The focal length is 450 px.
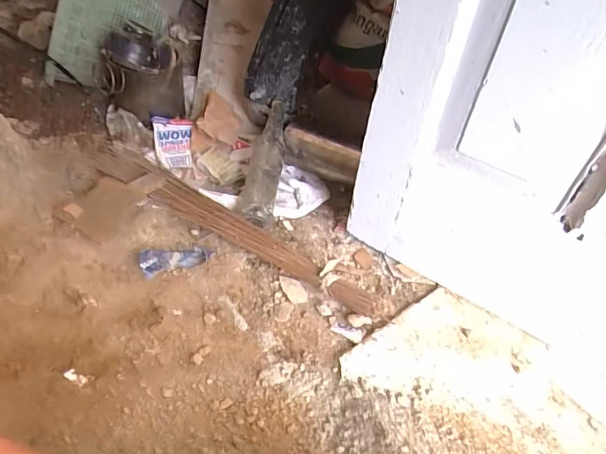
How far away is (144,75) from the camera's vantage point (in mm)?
872

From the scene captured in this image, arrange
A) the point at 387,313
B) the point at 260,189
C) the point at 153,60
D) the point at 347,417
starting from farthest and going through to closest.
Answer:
the point at 153,60, the point at 260,189, the point at 387,313, the point at 347,417

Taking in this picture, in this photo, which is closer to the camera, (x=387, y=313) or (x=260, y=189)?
(x=387, y=313)

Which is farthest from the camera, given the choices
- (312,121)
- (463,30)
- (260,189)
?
(312,121)

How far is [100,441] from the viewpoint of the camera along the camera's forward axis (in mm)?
527

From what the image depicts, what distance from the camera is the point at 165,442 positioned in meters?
0.521

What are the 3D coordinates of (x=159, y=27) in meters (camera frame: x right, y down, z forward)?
(-0.318, -0.441, 1.010)

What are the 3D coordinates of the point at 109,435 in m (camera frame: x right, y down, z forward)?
(-0.225, 0.243, 0.532)

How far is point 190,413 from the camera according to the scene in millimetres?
553

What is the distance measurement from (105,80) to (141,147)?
14.4cm

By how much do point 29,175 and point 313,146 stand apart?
50.0 cm

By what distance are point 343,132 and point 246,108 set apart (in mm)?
258

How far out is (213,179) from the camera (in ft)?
2.811

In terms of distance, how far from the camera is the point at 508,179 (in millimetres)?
556

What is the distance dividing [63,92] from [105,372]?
752mm

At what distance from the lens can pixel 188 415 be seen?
551 mm

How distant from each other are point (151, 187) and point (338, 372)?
45.2 cm

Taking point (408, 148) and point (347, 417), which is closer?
point (347, 417)

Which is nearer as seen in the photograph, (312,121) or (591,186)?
(591,186)

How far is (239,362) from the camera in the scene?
615 millimetres

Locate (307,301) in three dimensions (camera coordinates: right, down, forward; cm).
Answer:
(0.6, 11.3, 68.5)

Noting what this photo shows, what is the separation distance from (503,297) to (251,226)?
39.8 cm

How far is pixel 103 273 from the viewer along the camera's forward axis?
28.32 inches
